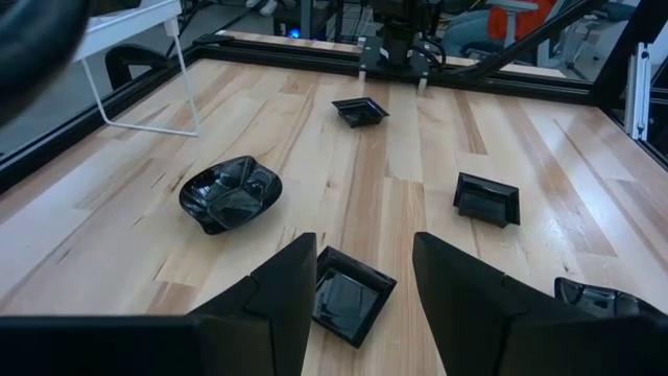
open gripper how much for the glossy black plate at pixel x=233, y=191? Use centimetres. No need to be exact. Return JSON.

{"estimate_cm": 8}

Calculate the distance from the dark plate at pixel x=353, y=290 to the glossy black plate at pixel x=233, y=191. Use centimetres. No need to be exact. Return JSON.

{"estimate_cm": 14}

What's the z-distance of the dark plate at pixel x=353, y=290 from the camera? Use centimetres. No need to be exact. Return JSON.

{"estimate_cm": 25}

